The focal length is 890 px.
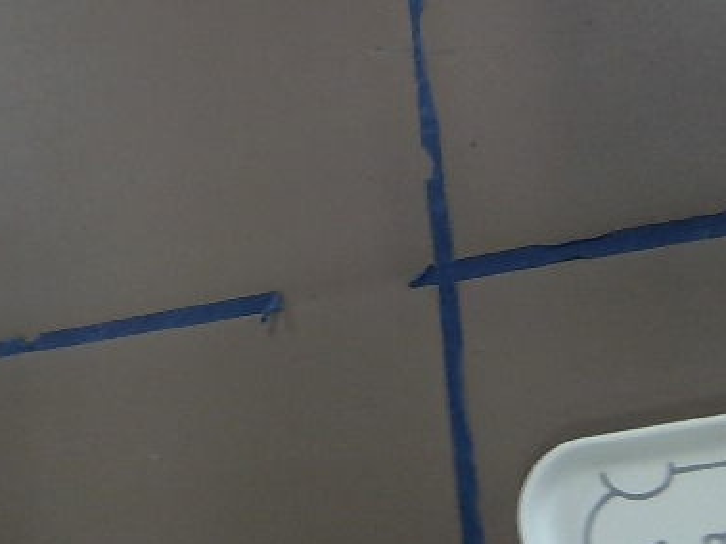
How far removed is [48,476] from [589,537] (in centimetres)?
30.1

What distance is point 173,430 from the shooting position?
46.3cm

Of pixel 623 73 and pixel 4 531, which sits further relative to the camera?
pixel 4 531

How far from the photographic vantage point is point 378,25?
44.1 cm

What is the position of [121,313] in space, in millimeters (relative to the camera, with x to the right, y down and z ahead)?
(-134, 23, 492)

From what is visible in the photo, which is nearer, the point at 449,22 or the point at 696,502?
the point at 696,502

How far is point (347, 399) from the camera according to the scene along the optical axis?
1.373 feet

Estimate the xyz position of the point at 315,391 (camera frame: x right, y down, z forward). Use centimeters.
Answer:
(-2.3, 5.7, 42.8)

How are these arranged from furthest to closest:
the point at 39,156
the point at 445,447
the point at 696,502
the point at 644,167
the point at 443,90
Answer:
the point at 39,156 → the point at 443,90 → the point at 445,447 → the point at 644,167 → the point at 696,502

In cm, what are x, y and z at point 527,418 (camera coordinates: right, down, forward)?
(6.9, 6.2, 37.7)

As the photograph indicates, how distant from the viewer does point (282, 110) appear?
1.514 feet

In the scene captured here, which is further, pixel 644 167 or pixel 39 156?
pixel 39 156

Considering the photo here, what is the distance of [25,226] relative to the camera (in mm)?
538

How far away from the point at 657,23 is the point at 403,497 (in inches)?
9.22

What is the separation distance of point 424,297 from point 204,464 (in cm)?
14.4

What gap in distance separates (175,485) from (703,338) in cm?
26.7

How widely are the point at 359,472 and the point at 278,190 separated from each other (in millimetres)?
147

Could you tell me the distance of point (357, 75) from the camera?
1.452 ft

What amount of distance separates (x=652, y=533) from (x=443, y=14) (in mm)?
250

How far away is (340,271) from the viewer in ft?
1.414

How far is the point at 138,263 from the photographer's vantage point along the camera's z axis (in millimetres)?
492

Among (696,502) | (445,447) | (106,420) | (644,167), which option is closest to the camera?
(696,502)

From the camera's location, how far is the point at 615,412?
36.0 centimetres
